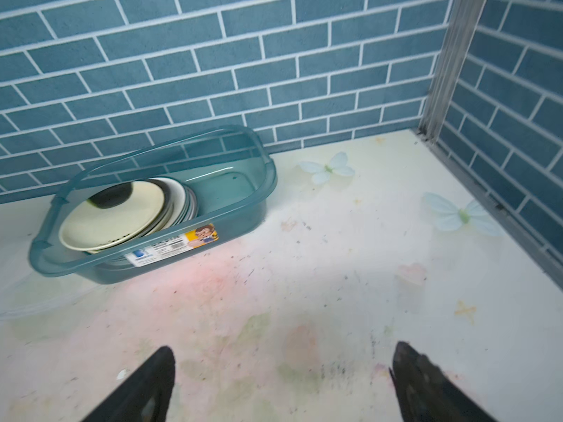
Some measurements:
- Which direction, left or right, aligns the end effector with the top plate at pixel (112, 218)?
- left
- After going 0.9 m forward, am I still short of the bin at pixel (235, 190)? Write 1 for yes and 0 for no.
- 0
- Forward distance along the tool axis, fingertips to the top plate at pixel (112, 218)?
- approx. 29.7 cm
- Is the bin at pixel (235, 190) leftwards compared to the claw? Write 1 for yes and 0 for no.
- 1
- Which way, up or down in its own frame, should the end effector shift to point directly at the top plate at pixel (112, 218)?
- down
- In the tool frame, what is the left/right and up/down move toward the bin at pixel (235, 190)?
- 8.9 cm to the left, then 8.4 cm down
